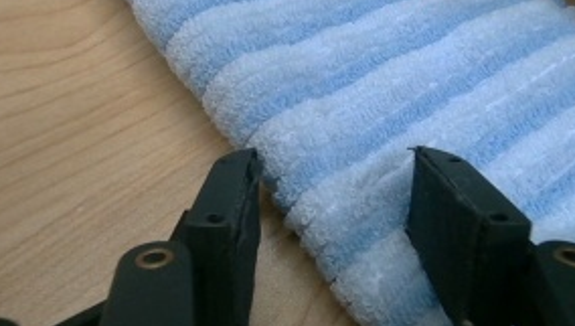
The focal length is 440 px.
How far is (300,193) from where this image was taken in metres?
0.092

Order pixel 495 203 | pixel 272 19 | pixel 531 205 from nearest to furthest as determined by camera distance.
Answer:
pixel 495 203
pixel 531 205
pixel 272 19

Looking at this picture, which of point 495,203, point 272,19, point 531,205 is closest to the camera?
point 495,203

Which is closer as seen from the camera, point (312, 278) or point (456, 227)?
point (456, 227)

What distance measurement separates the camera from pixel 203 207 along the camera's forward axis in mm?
73

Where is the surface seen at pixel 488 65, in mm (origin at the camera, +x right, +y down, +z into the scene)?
(55, -26, 118)

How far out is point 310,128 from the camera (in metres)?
0.097

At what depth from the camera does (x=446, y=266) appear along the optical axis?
79 mm

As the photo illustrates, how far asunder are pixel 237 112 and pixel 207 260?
4.0 centimetres

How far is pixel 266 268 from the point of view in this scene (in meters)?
0.107

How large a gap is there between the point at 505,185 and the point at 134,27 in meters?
0.115

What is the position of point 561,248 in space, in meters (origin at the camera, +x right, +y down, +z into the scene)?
(0.042, 0.013, 0.067)

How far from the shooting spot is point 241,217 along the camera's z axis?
76mm

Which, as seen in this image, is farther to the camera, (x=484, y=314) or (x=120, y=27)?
(x=120, y=27)

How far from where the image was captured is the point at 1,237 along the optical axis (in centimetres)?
10.2

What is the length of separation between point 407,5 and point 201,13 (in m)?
0.064

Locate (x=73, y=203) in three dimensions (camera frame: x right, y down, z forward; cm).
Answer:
(-5.3, 1.0, 10.8)

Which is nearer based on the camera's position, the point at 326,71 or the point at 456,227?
the point at 456,227

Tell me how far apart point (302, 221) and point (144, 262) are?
0.036 meters

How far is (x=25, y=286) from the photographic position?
0.321 feet

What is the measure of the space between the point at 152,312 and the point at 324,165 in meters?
0.050

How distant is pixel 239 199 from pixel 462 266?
39 mm

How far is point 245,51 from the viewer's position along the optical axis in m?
0.116
